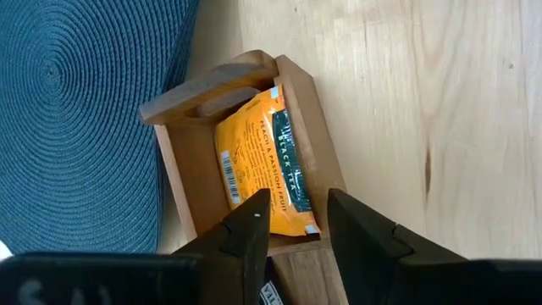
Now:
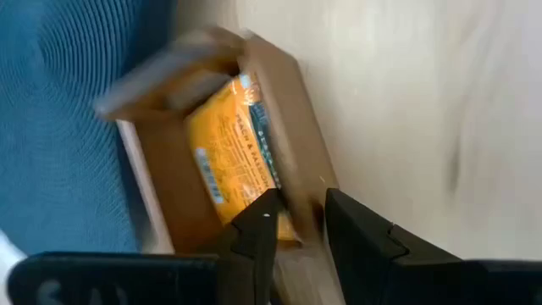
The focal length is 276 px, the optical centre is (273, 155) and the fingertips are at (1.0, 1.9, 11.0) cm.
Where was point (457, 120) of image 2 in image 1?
[429, 134]
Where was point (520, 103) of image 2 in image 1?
[476, 119]
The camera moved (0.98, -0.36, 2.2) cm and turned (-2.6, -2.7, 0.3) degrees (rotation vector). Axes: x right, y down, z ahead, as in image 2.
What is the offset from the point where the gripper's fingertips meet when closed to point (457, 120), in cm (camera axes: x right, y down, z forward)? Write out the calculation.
Match in image 1: (429, 134)
Lens distortion: small
Corrected for the turn = (429, 134) rotated by (2.6, 2.7, -0.3) degrees = (447, 120)
Disparity in x = 447 - 457 = -10 px
Pixels from centre = 447 - 273 = 174 px
Depth = (focal length × move right - pixels from centre × move ahead) / disparity = (276 × 0.98 - 174 × 2.2) / (-10) = (270.48 - 382.8) / (-10) = -112.32 / (-10) = 11.2 cm
Right of the camera ≈ 7.6 cm
Down from the camera ≈ -1.4 cm
From the fingertips = (right, down, depth) - fingertips = (7.6, -1.4, 11.2) - (1.0, 1.9, 11.0) = (6.6, -3.3, 0.2) cm
Between the fingers? no
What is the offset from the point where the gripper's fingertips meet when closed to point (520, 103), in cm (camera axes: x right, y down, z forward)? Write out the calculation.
Match in image 1: (476, 119)
Lens distortion: small
Corrected for the turn = (476, 119) rotated by (2.6, 2.7, -0.3) degrees = (498, 103)
Disparity in x = 498 - 520 = -22 px
Pixels from centre = 498 - 273 = 225 px
Depth = (focal length × move right - pixels from centre × move ahead) / disparity = (276 × 0.98 - 225 × 2.2) / (-22) = (270.48 - 495) / (-22) = -224.52 / (-22) = 10.2 cm
Right of the camera ≈ 9.3 cm
Down from the camera ≈ -1.9 cm
From the fingertips = (right, down, depth) - fingertips = (9.3, -1.9, 10.2) - (1.0, 1.9, 11.0) = (8.3, -3.8, -0.8) cm
Between the fingers? no
